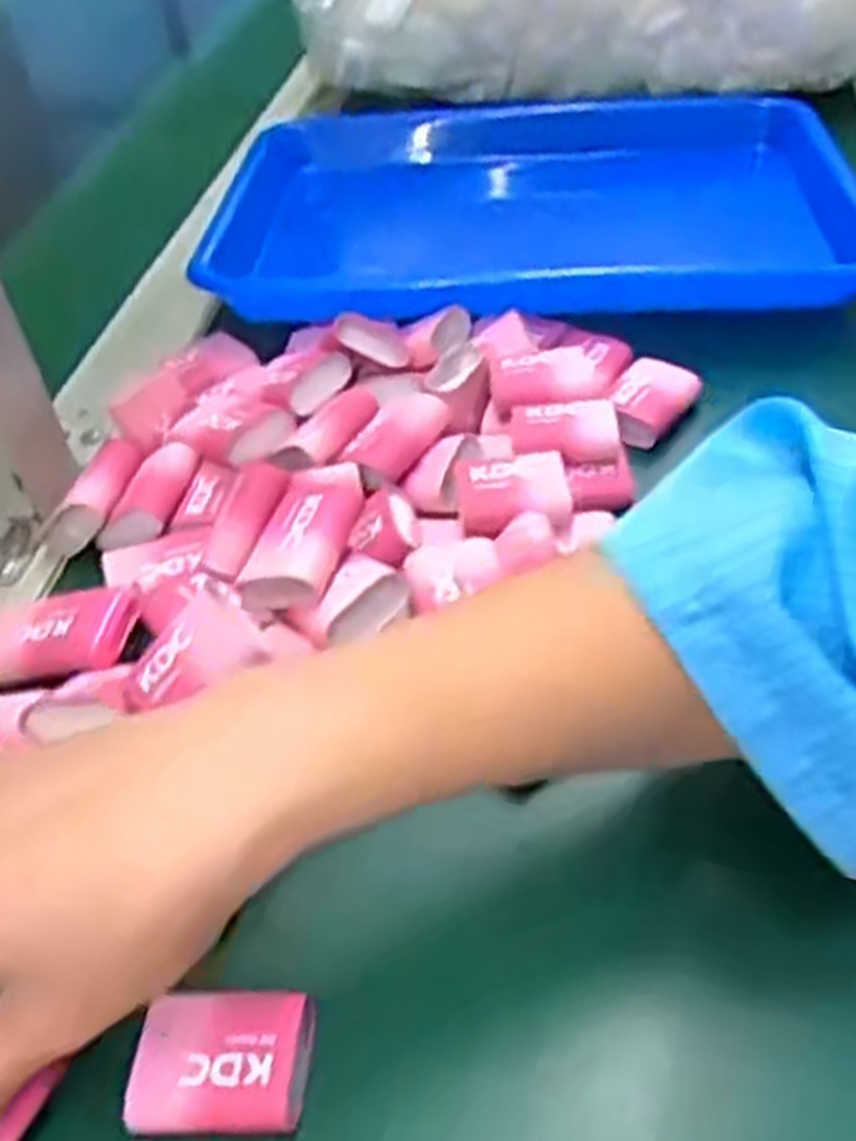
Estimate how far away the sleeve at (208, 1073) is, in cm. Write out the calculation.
Endpoints: (130, 1064), (311, 1063)
Real size ≈ 4.7 cm
Apparent size = √((311 − 130)² + (1064 − 1063)²) = 181 px
Focal length ≈ 1160 px
Distance from the camera = focal length × real size / apparent size = 1160 × 4.7 / 181 = 30.1 cm
